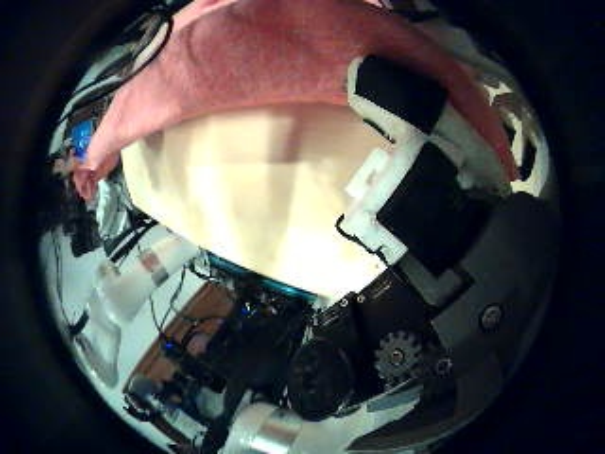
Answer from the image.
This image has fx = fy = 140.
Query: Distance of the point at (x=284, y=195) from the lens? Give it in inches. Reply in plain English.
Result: About 6.2 in from the camera.
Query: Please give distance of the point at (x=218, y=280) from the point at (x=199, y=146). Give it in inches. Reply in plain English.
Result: They're about 16.8 in apart.
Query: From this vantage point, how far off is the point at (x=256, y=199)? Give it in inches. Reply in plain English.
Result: The camera is 6.7 in from the point at (x=256, y=199).
